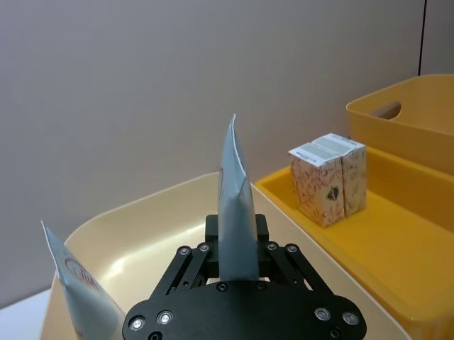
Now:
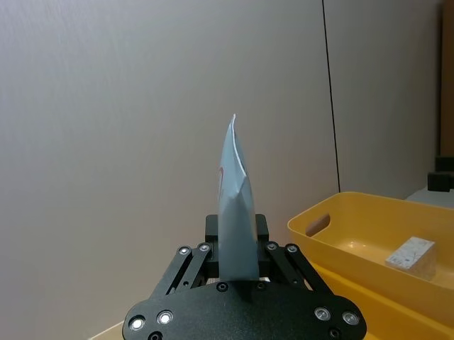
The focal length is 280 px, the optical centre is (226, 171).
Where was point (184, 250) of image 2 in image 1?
on the gripper
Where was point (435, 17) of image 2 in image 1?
out of view
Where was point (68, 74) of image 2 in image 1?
out of view
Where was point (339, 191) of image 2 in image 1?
[418, 73]
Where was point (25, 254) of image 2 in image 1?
[65, 111]
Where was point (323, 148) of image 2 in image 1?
[406, 12]
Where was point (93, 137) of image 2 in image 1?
out of view
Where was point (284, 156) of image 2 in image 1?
[350, 21]
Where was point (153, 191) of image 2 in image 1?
[190, 53]
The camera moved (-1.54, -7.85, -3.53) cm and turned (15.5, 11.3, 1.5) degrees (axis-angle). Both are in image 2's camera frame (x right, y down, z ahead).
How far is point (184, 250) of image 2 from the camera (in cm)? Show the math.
Match in image 1: it moves with the camera, so can't triangulate
Depth by eye ≈ 15.8 cm
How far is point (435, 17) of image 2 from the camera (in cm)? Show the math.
Match in image 1: out of view, so can't triangulate
Depth by eye ≈ 72.5 cm
